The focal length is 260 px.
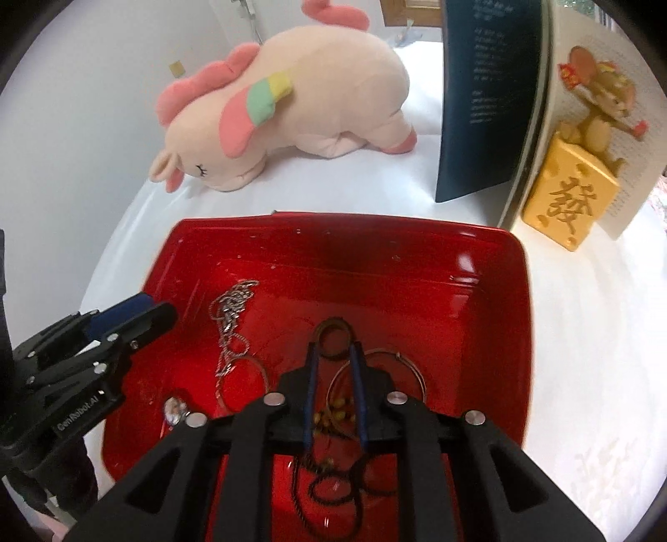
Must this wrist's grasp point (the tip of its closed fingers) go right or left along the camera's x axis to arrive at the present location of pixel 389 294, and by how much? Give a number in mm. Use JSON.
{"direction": "right", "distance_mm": 39}

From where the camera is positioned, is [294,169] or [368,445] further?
[294,169]

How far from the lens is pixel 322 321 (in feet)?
0.60

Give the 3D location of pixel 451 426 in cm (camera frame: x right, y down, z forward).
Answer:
(3.9, 4.7, 6.8)

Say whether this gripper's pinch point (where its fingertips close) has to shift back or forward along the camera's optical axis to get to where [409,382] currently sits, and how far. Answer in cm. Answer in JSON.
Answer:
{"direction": "forward", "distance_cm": 2.0}

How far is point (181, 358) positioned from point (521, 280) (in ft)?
0.84

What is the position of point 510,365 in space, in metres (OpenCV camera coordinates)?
(0.083, 0.037, 0.094)

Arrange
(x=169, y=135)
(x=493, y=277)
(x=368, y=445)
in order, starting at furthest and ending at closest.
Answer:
(x=169, y=135) → (x=493, y=277) → (x=368, y=445)

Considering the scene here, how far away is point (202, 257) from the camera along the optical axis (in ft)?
0.71

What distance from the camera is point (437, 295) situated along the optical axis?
0.553 feet

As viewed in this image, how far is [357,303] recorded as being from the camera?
183 millimetres

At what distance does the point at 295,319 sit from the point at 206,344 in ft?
0.29

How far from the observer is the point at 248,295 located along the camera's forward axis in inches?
8.27

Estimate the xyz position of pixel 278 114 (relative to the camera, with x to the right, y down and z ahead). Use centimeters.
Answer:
(-4.8, -15.1, 18.9)

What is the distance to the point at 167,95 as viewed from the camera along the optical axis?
167mm

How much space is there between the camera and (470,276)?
0.15m

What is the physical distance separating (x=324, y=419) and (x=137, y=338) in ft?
0.41

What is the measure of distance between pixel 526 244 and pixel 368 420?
196mm

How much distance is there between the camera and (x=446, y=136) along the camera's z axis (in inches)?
5.69

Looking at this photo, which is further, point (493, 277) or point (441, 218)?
point (441, 218)

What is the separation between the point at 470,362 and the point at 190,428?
0.15m

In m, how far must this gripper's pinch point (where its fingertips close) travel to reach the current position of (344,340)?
0.04

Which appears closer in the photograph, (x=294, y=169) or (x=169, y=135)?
(x=169, y=135)

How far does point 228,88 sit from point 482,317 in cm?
29.0

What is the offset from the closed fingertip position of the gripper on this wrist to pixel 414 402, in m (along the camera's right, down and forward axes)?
(0.026, 0.002, -0.054)

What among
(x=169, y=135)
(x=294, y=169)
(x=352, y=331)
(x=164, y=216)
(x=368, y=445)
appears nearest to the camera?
(x=368, y=445)

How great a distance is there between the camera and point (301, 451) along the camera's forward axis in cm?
6.5
